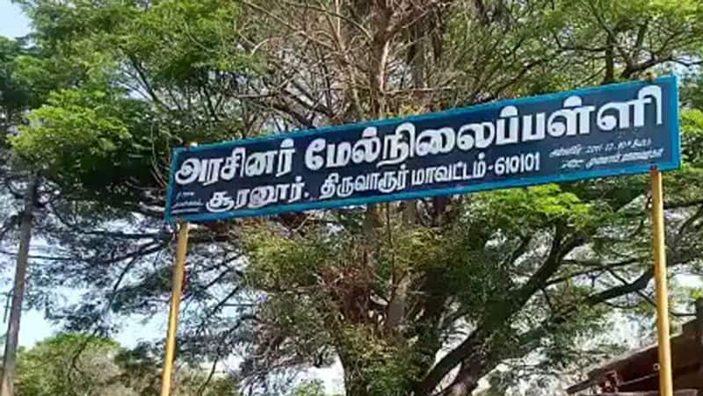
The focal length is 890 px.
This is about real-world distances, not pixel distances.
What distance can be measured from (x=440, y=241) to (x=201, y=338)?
4338mm

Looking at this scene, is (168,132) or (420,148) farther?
(168,132)

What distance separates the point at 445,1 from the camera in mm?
10102

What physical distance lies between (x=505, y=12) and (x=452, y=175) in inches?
246

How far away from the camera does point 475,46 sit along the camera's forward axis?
34.0ft

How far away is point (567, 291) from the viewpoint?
11.1 metres

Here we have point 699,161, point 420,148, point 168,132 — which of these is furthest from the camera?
point 168,132

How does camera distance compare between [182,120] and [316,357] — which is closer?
[316,357]

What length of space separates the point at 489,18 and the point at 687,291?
472 centimetres

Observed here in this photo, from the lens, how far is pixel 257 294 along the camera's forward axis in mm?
9648

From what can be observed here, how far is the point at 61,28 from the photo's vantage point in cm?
1303

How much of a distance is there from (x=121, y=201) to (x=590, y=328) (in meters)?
6.53

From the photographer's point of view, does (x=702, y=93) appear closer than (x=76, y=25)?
Yes

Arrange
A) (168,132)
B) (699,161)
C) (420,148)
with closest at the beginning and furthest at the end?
1. (420,148)
2. (699,161)
3. (168,132)

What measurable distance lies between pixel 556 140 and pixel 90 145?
7838 millimetres

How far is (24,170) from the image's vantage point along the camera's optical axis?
14367 millimetres

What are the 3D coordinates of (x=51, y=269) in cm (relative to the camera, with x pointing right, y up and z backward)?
(-477, -113, -1413)

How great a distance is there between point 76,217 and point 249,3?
5735mm

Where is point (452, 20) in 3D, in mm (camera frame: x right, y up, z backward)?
(1182, 2085, -10438)

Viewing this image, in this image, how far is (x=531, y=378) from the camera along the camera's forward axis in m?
11.8

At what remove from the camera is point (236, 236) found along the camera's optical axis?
33.2 ft

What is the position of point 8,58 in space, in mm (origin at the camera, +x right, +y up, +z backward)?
(-5416, 2205, -14023)

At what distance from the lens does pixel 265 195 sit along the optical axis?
5441 millimetres
